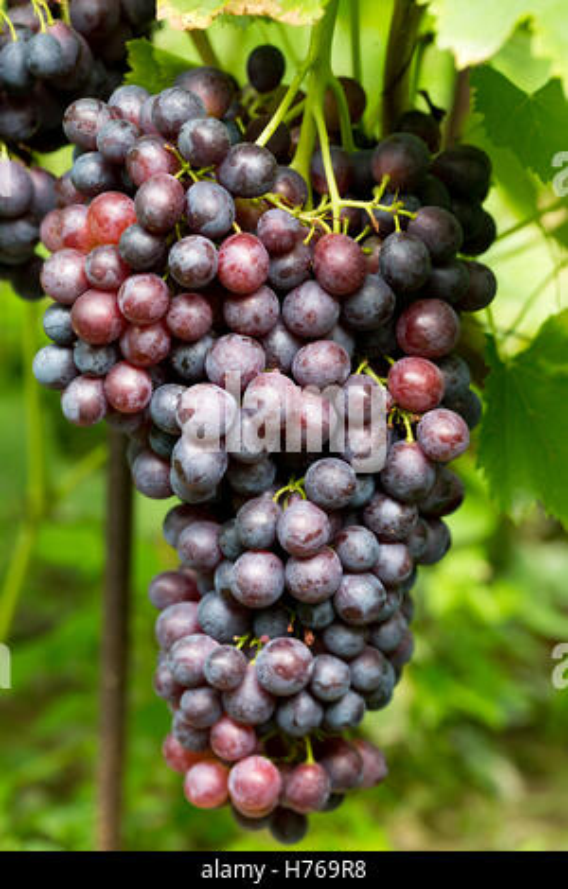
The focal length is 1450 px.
is the single grape at (428, 328) thinner than 0.8 cm across
Reply YES or NO.
NO

How much jaw opening does the dark purple grape at (339, 265) require?
1.9 cm

Tell me how far it is between the green leaf at (154, 65) and the single grape at (428, 328).
13.7 cm

From this photo, how wide is the purple grape bunch at (273, 411)?
12.6 cm

How far away does the green leaf at (154, 65) sit from the point where this was shot?
49.9 cm

Give the true size of the purple grape bunch at (273, 411) along its longest axis.
24.7 cm

